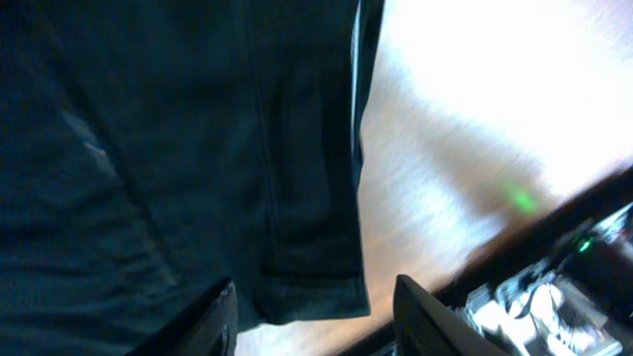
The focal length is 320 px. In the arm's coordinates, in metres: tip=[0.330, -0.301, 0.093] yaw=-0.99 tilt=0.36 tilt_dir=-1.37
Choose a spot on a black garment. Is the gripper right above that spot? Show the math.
Black garment: pixel (181, 146)
Where the gripper would land: (256, 146)
Gap right in the picture ≈ -0.037 m
Gap up in the picture ≈ 0.005 m
Picture right, in the arm's axes = (cos(yaw), sin(yaw)) = (cos(-0.99), sin(-0.99)) = (0.549, -0.836)
Picture up, in the arm's axes = (-sin(yaw), cos(yaw)) = (0.836, 0.549)
Move = gap right × picture right + gap up × picture up = -0.037 × (0.549, -0.836) + 0.005 × (0.836, 0.549) = (-0.016, 0.034) m
New position = tip + move = (0.330, -0.301) + (-0.016, 0.034) = (0.314, -0.267) m
Length of the move = √((-0.016)² + 0.034²) = 0.038 m
Lined up (within 0.02 m)? 0.038 ≥ 0.02, so no
